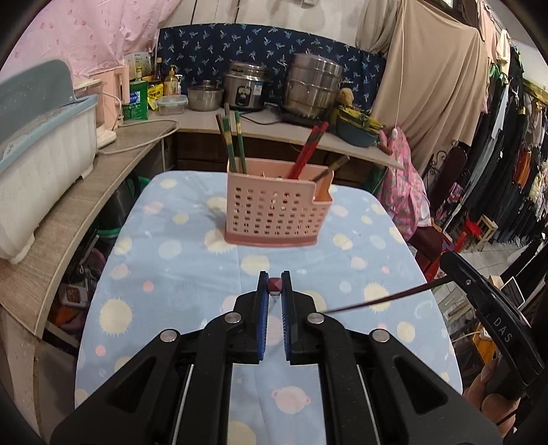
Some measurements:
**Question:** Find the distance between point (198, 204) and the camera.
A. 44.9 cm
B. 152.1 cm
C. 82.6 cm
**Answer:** A

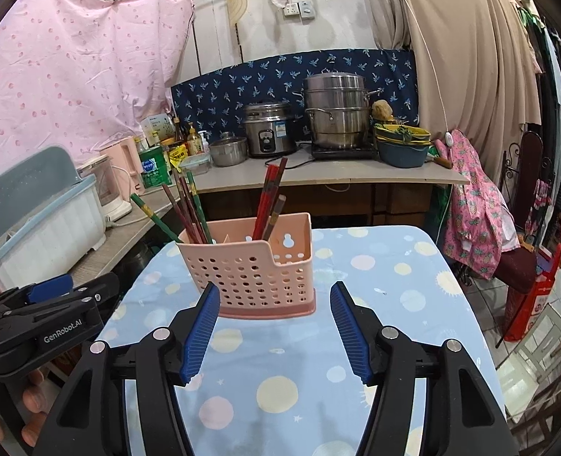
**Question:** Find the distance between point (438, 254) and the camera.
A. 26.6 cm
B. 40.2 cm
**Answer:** B

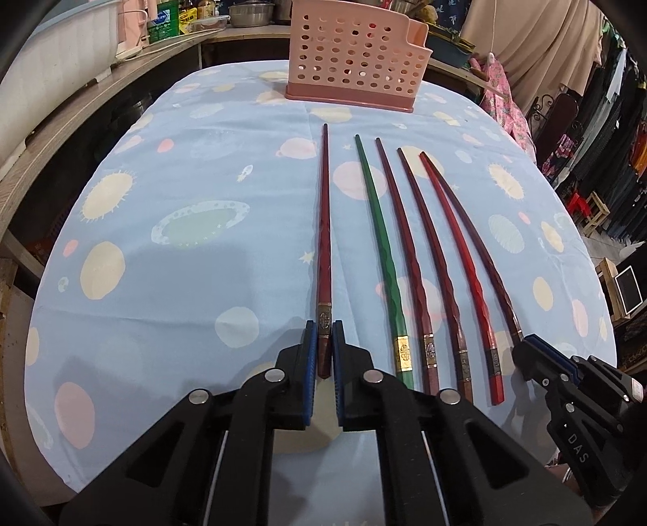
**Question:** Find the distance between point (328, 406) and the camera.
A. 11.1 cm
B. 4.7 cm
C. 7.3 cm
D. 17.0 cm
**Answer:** A

